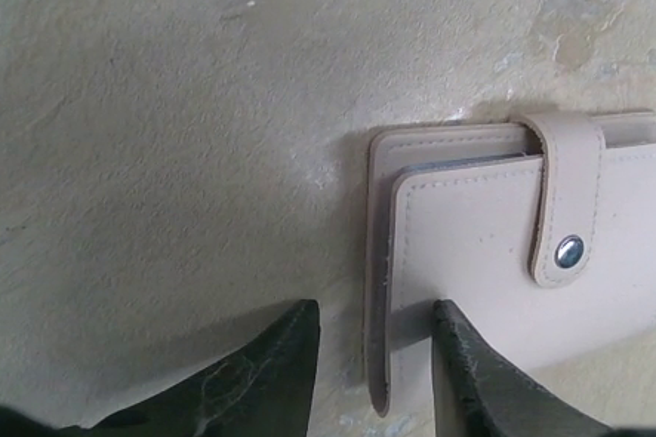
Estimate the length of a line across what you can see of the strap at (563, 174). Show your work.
Real size ≈ 4.7 cm
Endpoints: (557, 111), (575, 277)
Size in the image = √((575 − 557)² + (277 − 111)²) = 167 px
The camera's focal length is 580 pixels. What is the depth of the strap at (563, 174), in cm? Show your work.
Distance = focal length × real size / size in the image = 580 × 4.7 / 167 = 16.3 cm
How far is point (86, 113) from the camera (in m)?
0.112
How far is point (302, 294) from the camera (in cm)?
15.0
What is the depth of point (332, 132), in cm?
13.8
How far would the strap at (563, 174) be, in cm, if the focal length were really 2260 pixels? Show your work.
Distance = focal length × real size / size in the image = 2260 × 4.7 / 167 = 63.6 cm
